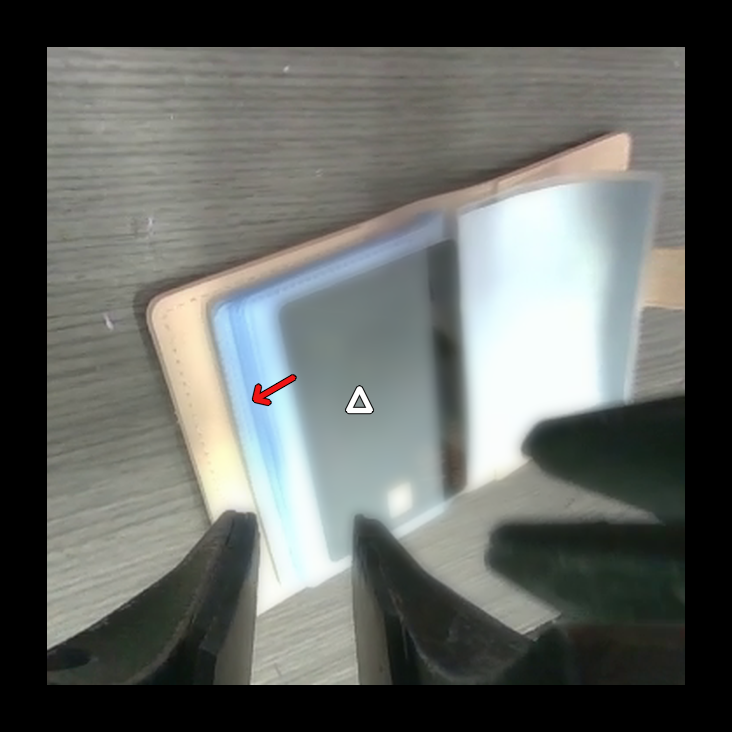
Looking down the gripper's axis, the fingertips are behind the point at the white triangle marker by 5.1 cm.
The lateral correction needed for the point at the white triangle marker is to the right.
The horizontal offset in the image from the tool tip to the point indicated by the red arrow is 1.2 cm to the left.
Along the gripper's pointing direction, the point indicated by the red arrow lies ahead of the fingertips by 3.8 cm.
